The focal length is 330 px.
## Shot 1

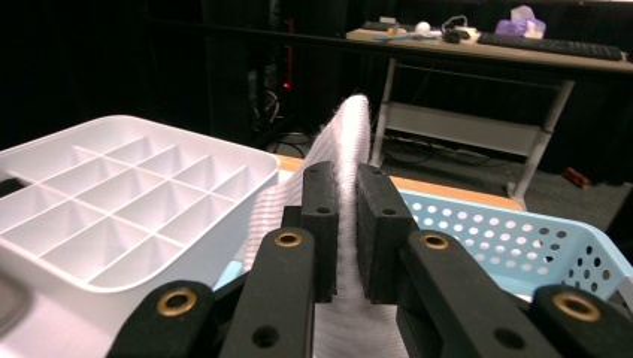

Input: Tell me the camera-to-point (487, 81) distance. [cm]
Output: 169.9 centimetres
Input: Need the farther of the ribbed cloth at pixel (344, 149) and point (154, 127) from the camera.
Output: point (154, 127)
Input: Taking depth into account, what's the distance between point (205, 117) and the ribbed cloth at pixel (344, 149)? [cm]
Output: 162.9 centimetres
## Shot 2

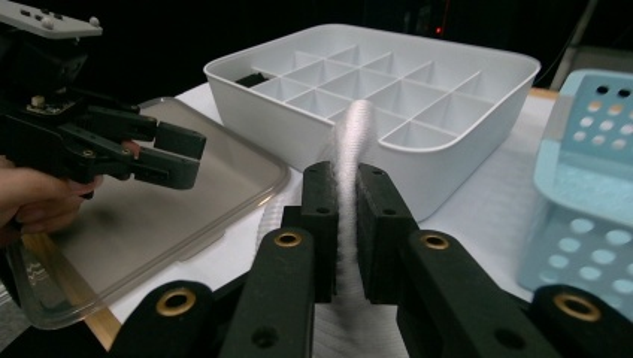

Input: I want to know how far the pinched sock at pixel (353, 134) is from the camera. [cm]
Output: 10.9 centimetres
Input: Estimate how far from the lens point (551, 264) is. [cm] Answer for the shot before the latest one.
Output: 32.1 centimetres
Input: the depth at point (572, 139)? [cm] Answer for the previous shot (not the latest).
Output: 181.6 centimetres
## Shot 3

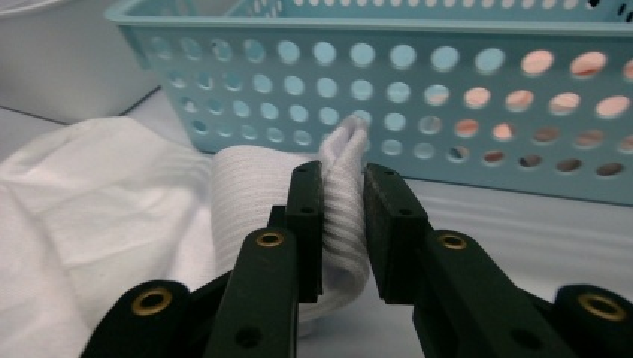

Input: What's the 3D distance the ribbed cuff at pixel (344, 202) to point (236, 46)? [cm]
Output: 8.4 centimetres
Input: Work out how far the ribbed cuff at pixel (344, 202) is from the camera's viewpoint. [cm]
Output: 9.5 centimetres
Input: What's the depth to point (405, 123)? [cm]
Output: 14.2 centimetres
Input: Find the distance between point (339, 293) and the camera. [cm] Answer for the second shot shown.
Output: 8.8 centimetres
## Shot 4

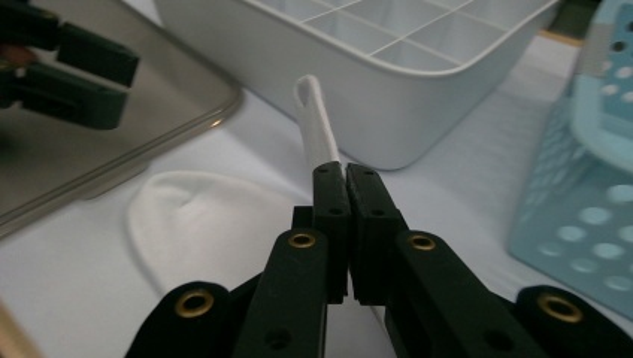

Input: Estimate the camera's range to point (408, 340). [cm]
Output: 6.7 centimetres
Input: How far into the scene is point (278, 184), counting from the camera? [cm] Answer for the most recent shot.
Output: 20.8 centimetres
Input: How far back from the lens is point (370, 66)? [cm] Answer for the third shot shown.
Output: 12.6 centimetres
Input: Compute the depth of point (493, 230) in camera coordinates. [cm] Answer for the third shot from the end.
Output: 25.9 centimetres
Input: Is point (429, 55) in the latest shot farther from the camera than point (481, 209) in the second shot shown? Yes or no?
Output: no
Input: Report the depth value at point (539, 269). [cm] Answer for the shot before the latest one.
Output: 13.2 centimetres
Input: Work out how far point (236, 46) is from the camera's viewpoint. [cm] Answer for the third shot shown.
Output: 13.4 centimetres
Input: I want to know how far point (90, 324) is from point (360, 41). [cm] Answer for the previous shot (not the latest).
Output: 15.2 centimetres
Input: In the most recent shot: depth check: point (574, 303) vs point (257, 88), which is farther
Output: point (257, 88)
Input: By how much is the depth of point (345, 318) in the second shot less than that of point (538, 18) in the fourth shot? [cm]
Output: 14.3 centimetres
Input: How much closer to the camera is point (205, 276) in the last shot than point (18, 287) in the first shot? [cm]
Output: 14.2 centimetres
